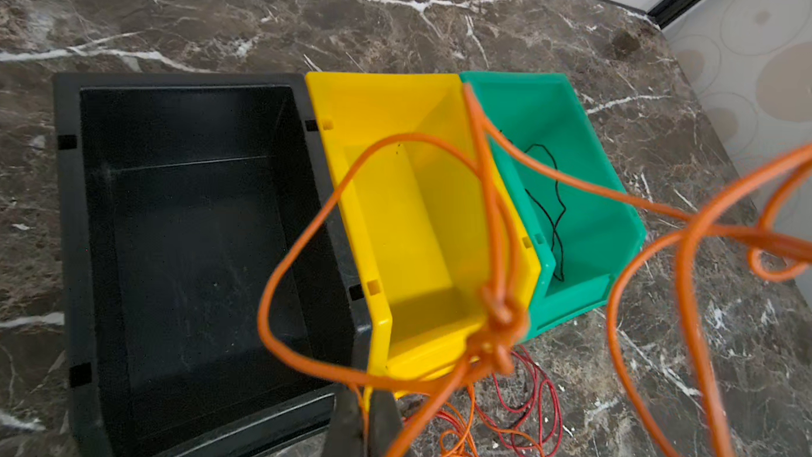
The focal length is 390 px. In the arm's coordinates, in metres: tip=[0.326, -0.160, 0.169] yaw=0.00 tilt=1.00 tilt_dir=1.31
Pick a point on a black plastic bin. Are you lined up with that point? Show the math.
Black plastic bin: at (195, 177)
Where the gripper would land, going straight down: (269, 415)
Gap right in the picture ≈ -0.055 m
Gap up in the picture ≈ 0.130 m
Picture right, in the arm's axes = (cos(yaw), sin(yaw)) = (cos(0.00), sin(0.00)) = (1.000, 0.000)
Picture up, in the arm's axes = (-sin(yaw), cos(yaw)) = (0.000, 1.000)
Move = gap right × picture right + gap up × picture up = -0.055 × (1.000, 0.000) + 0.130 × (0.000, 1.000) = (-0.055, 0.130) m
Goal = tip + move = (0.326, -0.160) + (-0.055, 0.130) = (0.271, -0.030) m
Length of the move = √((-0.055)² + 0.130²) = 0.141 m
Lined up (within 0.02 m)? 0.141 ≥ 0.02, so no
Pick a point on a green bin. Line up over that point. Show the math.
Green bin: at (531, 103)
Where the gripper would land, going straight down: (269, 415)
Gap right in the picture ≈ 0.201 m
Gap up in the picture ≈ 0.223 m
Picture right, in the arm's axes = (cos(yaw), sin(yaw)) = (cos(0.00), sin(0.00)) = (1.000, 0.000)
Picture up, in the arm's axes = (-sin(yaw), cos(yaw)) = (0.000, 1.000)
Move = gap right × picture right + gap up × picture up = 0.201 × (1.000, 0.000) + 0.223 × (0.000, 1.000) = (0.201, 0.223) m
Goal = tip + move = (0.326, -0.160) + (0.201, 0.223) = (0.527, 0.063) m
Length of the move = √(0.201² + 0.223²) = 0.300 m
Lined up before the move (within 0.02 m)? 0.300 ≥ 0.02, so no
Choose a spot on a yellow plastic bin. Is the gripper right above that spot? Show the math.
Yellow plastic bin: at (413, 215)
Where the gripper would land, going straight down: (269, 415)
Gap right in the picture ≈ 0.109 m
Gap up in the picture ≈ 0.131 m
Picture right, in the arm's axes = (cos(yaw), sin(yaw)) = (cos(0.00), sin(0.00)) = (1.000, 0.000)
Picture up, in the arm's axes = (-sin(yaw), cos(yaw)) = (0.000, 1.000)
Move = gap right × picture right + gap up × picture up = 0.109 × (1.000, 0.000) + 0.131 × (0.000, 1.000) = (0.109, 0.131) m
Goal = tip + move = (0.326, -0.160) + (0.109, 0.131) = (0.435, -0.029) m
Length of the move = √(0.109² + 0.131²) = 0.170 m
Lined up (within 0.02 m)? 0.170 ≥ 0.02, so no
